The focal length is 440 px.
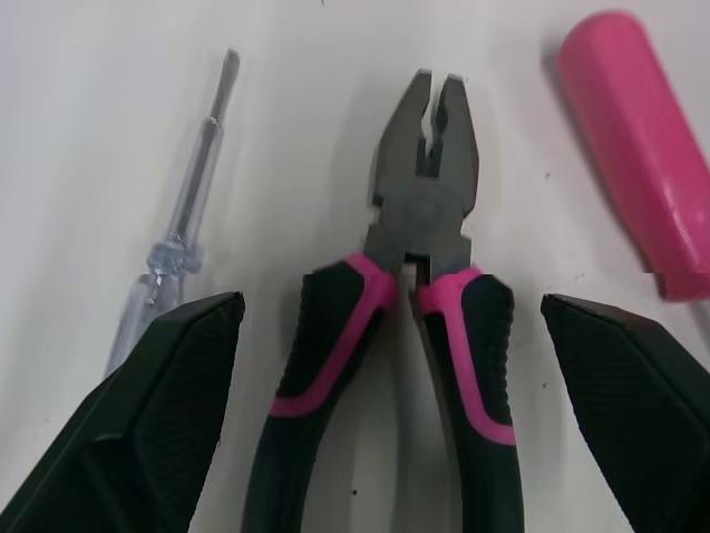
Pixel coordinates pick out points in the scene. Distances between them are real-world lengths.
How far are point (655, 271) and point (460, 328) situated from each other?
0.063 m

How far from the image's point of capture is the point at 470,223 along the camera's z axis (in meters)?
0.118

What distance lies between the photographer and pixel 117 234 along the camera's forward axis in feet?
0.364

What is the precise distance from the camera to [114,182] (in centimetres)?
11.4

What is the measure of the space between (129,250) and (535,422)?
0.350 ft

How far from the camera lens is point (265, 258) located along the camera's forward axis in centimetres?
11.2

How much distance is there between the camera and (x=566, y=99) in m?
0.129

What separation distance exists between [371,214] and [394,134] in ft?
0.070

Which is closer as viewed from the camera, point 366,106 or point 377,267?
point 377,267

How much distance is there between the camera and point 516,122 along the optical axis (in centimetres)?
12.5

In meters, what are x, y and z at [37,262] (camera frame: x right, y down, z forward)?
(-0.079, -0.001, 0.108)

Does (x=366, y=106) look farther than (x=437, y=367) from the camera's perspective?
Yes

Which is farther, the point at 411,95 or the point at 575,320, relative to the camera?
the point at 411,95

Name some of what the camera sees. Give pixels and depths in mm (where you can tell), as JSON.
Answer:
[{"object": "black-and-pink pliers", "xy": [428, 277], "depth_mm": 99}, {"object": "thin clear-handled screwdriver", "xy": [182, 232]}]

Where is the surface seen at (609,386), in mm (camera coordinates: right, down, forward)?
(44, 21, 74)

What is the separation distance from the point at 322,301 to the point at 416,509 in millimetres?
51

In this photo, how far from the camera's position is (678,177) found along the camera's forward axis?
10.6 centimetres

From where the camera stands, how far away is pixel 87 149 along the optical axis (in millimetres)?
117
